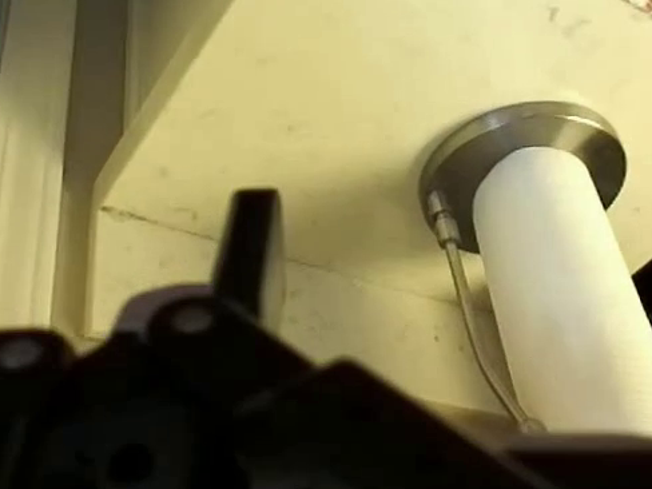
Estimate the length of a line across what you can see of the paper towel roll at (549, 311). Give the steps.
Real size ≈ 10.4 cm
Endpoints: (499, 332), (631, 280)
Size in the image = sqrt((631 - 499)^2 + (332 - 280)^2) = 142 px
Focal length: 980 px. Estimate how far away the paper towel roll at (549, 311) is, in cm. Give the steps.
Distance from the camera = focal length * real size / size in the image = 980 * 10.4 / 142 = 71.8 cm
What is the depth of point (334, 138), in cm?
74.4
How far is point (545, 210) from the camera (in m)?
0.748
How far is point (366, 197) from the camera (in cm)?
80.2
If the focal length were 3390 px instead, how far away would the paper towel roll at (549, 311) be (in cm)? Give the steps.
Distance from the camera = focal length * real size / size in the image = 3390 * 10.4 / 142 = 248.3 cm
